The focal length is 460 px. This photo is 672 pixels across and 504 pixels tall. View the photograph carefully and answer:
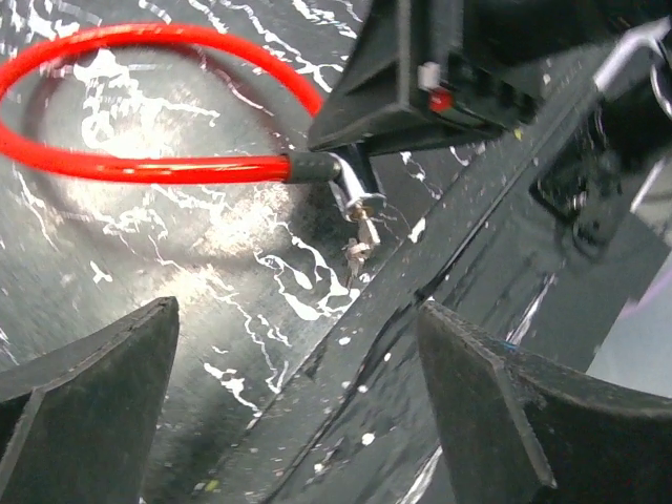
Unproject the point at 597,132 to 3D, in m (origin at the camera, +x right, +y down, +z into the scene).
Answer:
(0.207, -0.094, 0.374)

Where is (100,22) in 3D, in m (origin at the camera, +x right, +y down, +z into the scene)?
(-0.170, -0.165, 0.314)

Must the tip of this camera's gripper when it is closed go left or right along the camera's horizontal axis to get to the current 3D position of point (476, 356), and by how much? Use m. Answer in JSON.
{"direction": "right", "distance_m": 0.044}

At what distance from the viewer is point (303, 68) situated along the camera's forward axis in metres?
0.342

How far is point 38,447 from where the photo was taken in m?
0.069

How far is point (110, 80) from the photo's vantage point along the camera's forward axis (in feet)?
0.997

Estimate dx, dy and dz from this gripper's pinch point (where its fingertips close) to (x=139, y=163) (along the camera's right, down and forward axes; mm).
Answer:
(-79, -61, 59)

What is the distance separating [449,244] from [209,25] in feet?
0.791

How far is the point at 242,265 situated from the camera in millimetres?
291

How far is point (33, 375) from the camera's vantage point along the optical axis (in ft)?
0.261

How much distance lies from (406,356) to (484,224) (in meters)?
0.118

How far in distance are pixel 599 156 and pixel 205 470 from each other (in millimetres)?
367

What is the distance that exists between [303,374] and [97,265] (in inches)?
5.72

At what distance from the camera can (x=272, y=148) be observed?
1.045 ft

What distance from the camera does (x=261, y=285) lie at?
291 mm

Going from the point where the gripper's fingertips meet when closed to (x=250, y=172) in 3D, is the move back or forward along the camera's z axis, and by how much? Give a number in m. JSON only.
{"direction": "forward", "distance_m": 0.063}

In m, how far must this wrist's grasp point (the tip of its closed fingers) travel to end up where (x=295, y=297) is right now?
0.146

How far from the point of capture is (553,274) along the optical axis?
1.130 ft

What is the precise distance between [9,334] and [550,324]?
0.351m

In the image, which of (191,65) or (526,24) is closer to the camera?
(526,24)

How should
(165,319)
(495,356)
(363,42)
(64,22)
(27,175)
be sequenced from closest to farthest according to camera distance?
(495,356) < (165,319) < (363,42) < (27,175) < (64,22)

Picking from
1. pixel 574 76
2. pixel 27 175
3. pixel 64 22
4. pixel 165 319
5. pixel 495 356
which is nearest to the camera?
pixel 495 356

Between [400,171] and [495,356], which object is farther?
[400,171]

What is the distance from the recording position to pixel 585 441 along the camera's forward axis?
63 millimetres

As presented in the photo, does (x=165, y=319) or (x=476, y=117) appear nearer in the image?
(x=165, y=319)

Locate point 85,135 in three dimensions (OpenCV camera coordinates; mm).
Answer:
(-166, -77, 289)

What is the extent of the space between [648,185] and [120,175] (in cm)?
39.8
